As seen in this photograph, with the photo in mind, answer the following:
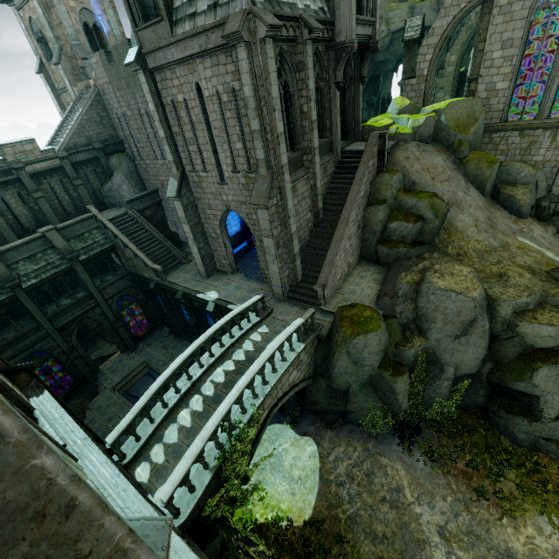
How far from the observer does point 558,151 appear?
1836 cm

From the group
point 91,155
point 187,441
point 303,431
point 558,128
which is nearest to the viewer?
point 187,441

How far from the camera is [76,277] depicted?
66.4 feet

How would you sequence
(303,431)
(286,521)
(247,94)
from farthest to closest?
(303,431)
(286,521)
(247,94)

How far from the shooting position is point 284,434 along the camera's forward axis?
16250mm

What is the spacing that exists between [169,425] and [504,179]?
81.8 feet

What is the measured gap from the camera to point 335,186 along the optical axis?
17484mm

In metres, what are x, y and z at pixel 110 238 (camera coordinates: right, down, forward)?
(-12.95, -3.18, 21.42)

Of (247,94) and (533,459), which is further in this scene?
(533,459)

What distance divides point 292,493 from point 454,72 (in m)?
37.9

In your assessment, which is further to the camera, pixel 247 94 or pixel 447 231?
pixel 447 231

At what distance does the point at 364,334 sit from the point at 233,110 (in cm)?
1177

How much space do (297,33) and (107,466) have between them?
16.6m

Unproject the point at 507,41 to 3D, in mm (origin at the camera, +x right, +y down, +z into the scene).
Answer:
(14058, -14650, 17203)

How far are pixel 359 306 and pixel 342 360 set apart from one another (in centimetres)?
276

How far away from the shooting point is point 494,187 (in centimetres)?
1947

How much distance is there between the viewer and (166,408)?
11102 mm

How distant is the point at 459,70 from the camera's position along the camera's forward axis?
27.5 metres

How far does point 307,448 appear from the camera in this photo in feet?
50.4

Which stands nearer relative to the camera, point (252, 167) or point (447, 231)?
point (252, 167)

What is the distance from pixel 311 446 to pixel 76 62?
35.0 metres

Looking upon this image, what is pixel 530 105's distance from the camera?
27.1 m

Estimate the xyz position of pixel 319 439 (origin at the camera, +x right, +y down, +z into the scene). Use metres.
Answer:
(2.23, 8.98, 15.66)
